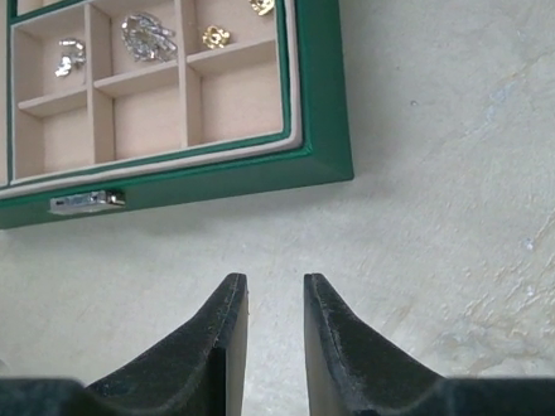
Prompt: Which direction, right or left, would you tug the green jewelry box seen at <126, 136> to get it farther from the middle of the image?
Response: Left

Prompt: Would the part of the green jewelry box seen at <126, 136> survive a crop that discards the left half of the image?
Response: No

